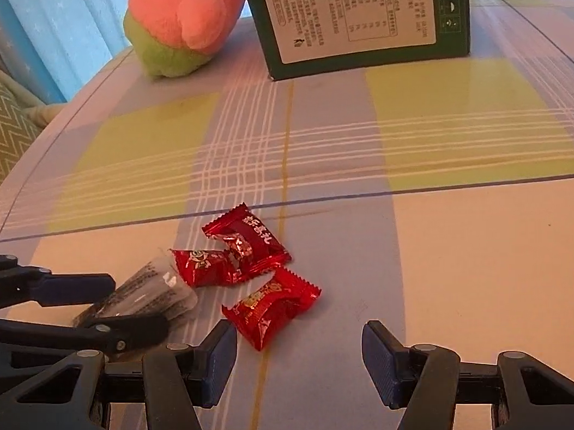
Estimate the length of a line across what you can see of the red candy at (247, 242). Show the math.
Real span ≈ 2.6 cm
Edge pixels: (233, 255), (266, 227)
Span in pixels = √((266 − 233)² + (255 − 227)²) = 43 px
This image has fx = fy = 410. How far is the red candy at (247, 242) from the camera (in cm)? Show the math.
Distance = focal length × real span ÷ span in pixels = 410 × 2.6 ÷ 43 = 24.8 cm
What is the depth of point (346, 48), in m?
0.359
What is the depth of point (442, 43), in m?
0.345
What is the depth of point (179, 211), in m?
0.291
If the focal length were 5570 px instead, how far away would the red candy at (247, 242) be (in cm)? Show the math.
Distance = focal length × real span ÷ span in pixels = 5570 × 2.6 ÷ 43 = 336.8 cm
